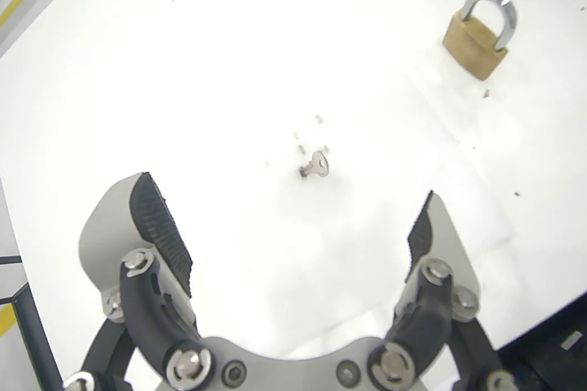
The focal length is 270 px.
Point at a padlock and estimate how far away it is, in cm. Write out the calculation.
Position in the image: (473, 45)
Edges: (459, 10), (506, 49)
Size in the image = sqrt((506 - 459)^2 + (49 - 10)^2) = 61 px
Physical size: about 4.0 cm
Distance from the camera = focal length * physical size / size in the image = 270 * 4.0 / 61 = 17.7 cm
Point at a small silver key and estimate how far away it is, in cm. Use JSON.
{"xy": [318, 166], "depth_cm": 21.0}
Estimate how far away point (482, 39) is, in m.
0.172
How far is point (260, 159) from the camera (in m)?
0.230
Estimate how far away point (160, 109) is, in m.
0.265
